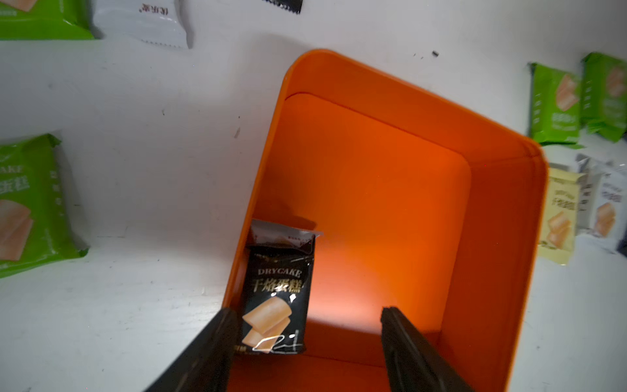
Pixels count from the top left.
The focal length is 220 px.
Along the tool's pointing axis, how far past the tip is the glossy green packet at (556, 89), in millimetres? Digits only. 164
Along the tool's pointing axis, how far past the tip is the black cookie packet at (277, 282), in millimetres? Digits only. 35
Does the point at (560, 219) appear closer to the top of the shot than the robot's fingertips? yes
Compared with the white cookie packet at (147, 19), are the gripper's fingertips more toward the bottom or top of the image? bottom
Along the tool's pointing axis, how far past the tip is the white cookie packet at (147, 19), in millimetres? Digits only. 111
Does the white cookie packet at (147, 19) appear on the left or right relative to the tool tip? left
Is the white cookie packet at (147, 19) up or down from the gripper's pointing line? up
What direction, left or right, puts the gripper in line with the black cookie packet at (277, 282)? left
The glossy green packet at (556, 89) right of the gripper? yes
